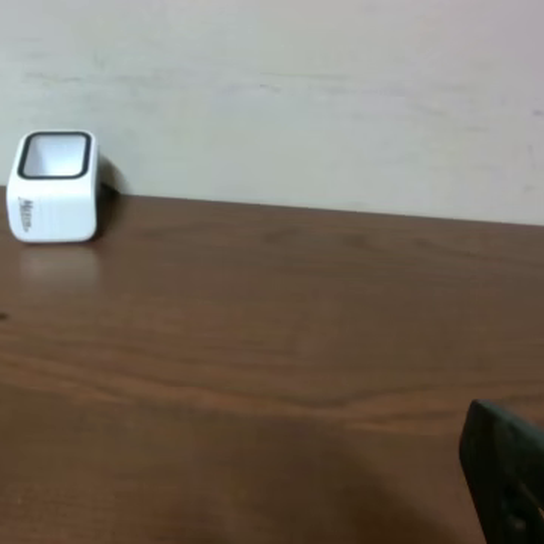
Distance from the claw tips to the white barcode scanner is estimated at 16.8 inches.
